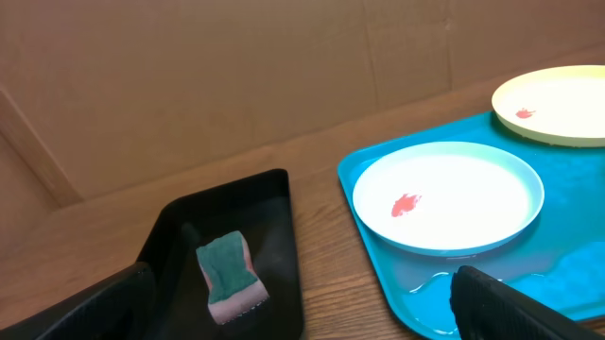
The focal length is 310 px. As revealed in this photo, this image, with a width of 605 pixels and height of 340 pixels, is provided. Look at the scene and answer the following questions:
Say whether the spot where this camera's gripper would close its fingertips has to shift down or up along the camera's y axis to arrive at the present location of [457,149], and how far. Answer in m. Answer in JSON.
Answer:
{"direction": "up", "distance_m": 0.060}

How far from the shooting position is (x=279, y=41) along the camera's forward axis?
537 mm

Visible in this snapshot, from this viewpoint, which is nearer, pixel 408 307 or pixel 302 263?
pixel 408 307

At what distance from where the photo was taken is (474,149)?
0.37 metres

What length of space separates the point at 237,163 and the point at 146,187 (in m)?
0.20

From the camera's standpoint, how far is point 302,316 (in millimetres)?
257

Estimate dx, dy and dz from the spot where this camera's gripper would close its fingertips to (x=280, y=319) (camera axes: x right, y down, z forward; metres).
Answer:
(-0.020, 0.099, 0.178)

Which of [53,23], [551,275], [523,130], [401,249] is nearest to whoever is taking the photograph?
[551,275]

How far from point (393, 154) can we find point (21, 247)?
663 millimetres

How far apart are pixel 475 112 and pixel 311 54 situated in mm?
293

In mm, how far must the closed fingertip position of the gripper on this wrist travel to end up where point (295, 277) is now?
226

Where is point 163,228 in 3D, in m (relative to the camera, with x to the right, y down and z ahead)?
(-0.183, 0.074, 0.397)

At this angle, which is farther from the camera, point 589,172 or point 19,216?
point 19,216

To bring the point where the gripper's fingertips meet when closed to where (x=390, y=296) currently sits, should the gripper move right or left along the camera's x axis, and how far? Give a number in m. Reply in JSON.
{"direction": "right", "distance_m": 0.072}

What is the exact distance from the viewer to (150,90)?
0.56 metres

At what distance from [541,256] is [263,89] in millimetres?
477

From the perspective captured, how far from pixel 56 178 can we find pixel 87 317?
723 millimetres

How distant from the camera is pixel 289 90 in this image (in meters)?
0.58

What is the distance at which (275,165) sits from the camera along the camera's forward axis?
532mm

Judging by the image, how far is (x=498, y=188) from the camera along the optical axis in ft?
1.06

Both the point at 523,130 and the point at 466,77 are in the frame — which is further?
the point at 466,77

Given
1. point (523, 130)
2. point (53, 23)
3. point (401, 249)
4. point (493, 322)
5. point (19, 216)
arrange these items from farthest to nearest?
1. point (19, 216)
2. point (53, 23)
3. point (523, 130)
4. point (401, 249)
5. point (493, 322)

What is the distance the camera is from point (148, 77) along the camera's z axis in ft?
1.79

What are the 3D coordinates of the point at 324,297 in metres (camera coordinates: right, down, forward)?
(0.020, 0.117, 0.283)

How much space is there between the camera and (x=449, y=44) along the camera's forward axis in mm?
563

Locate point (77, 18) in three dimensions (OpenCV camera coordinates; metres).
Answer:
(-0.368, -0.249, 0.495)

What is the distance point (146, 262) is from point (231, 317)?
0.441 feet
